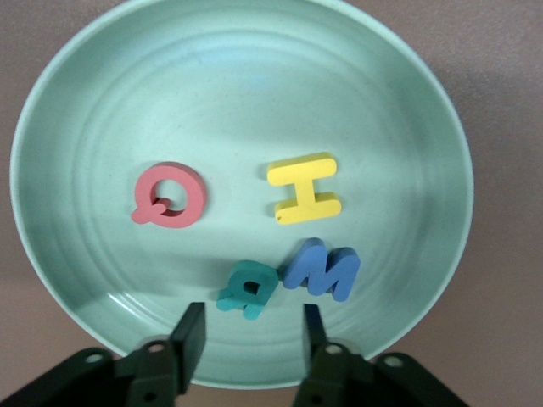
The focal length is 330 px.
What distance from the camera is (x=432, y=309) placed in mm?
206

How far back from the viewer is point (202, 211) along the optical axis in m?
0.163

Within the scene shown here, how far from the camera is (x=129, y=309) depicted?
184 mm

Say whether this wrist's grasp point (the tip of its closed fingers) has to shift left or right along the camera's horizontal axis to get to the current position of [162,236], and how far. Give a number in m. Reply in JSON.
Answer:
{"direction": "left", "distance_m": 0.049}

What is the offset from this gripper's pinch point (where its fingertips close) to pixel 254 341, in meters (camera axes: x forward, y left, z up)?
(0.036, 0.001, -0.020)

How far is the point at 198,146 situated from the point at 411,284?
128mm

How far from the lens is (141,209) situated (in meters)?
0.158

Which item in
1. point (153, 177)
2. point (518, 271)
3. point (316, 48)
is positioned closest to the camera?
point (316, 48)

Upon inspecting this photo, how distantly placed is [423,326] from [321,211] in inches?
4.68

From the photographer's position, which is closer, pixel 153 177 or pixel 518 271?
pixel 153 177

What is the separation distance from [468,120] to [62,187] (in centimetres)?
19.2

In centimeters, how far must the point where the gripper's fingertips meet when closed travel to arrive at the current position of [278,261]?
3.9

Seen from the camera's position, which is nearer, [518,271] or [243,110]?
[243,110]

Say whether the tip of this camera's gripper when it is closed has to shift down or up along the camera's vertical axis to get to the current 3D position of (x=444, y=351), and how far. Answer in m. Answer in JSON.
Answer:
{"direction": "down", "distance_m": 0.037}

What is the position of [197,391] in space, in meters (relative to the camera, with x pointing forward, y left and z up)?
(0.235, 0.056, -0.133)

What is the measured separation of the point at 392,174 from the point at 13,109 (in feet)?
0.581

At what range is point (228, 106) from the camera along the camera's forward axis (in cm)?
14.5

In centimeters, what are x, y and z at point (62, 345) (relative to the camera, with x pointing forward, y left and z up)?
(21.2, 13.8, -9.0)

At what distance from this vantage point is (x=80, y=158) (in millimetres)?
148

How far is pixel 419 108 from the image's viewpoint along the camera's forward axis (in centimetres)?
13.1

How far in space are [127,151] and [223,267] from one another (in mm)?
78

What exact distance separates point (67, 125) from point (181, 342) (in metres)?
0.101

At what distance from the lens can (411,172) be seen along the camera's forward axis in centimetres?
15.5

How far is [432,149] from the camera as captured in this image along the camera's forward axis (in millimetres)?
141

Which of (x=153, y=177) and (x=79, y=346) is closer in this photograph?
(x=153, y=177)

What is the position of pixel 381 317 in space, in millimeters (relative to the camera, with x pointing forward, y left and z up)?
(182, -59, -61)

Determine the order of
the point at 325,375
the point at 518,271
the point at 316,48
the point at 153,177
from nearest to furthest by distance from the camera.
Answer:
the point at 325,375 < the point at 316,48 < the point at 153,177 < the point at 518,271
